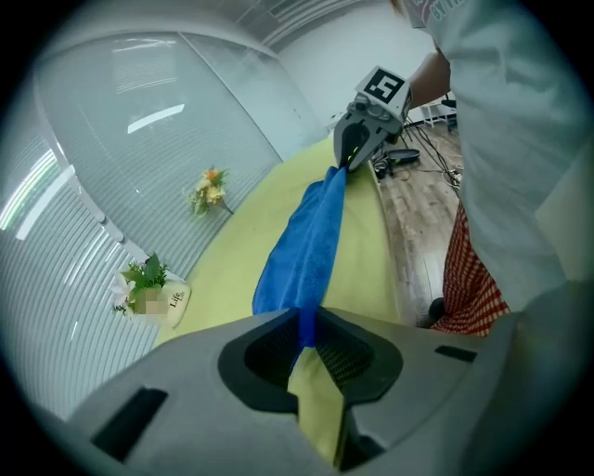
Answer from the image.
How far is the surface at (x=399, y=150) from where the picture was taken? roughly 147.0 centimeters
Which is nearer to us in this shot, the surface at (x=255, y=309) or the surface at (x=374, y=133)? the surface at (x=255, y=309)
Depth of the towel from the viewer? roughly 15.9 centimeters
Compare the flower sprig at (x=213, y=191) with the surface at (x=365, y=236): which one is closer to the camera? the surface at (x=365, y=236)
